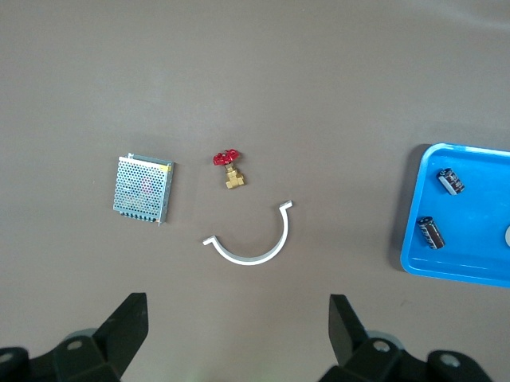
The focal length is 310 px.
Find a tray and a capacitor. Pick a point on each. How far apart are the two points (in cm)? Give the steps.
Tray: pixel (472, 219), depth ≈ 62.1 cm
Capacitor: pixel (427, 226), depth ≈ 60.0 cm
Offset across the image ≈ 10.4 cm
Depth offset = 62.1 − 60.0 = 2.1 cm
Distance = √(offset across the image² + depth offset²) = √(10.4² + 2.1²) = 10.6 cm
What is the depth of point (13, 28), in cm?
61.1
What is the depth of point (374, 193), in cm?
62.4
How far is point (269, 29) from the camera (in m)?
0.59
